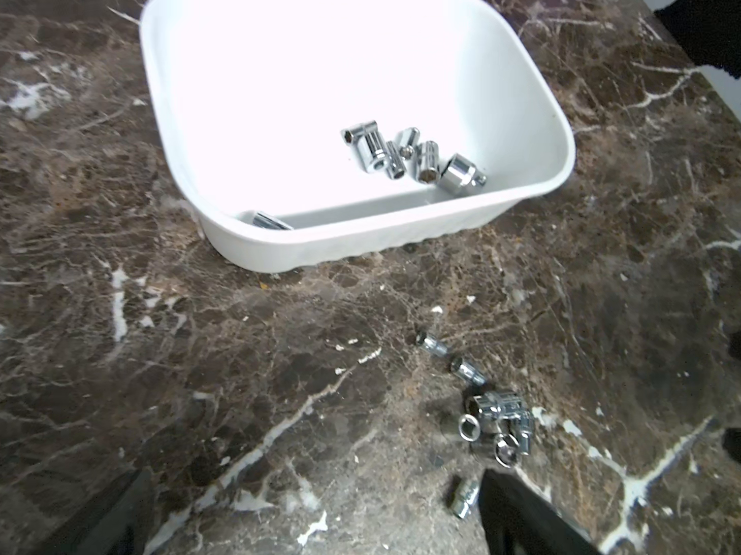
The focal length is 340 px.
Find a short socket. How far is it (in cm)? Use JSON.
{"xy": [428, 161], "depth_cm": 24.7}
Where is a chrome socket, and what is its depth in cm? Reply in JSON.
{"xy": [462, 178], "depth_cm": 23.9}
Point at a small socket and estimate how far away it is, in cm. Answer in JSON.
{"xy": [462, 369], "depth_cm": 21.1}
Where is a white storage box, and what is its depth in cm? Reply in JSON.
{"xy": [266, 74], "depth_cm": 24.7}
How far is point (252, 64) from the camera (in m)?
0.238
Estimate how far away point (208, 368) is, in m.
0.186
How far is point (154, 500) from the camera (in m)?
0.162
